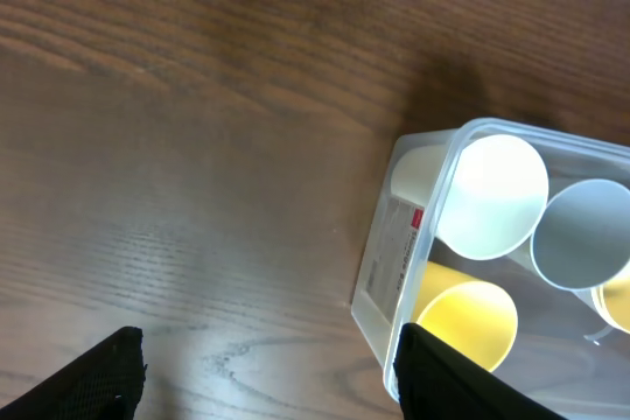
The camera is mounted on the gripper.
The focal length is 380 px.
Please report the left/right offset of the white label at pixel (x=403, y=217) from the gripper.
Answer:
Right by 0.10 m.
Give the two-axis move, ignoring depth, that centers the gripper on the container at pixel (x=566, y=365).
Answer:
Right by 0.31 m, then down by 0.24 m.
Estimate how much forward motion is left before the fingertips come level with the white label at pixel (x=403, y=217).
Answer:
0.16 m.
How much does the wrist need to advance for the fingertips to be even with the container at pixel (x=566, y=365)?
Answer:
0.20 m.
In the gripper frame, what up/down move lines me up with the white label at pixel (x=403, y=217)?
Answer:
Down by 0.05 m.
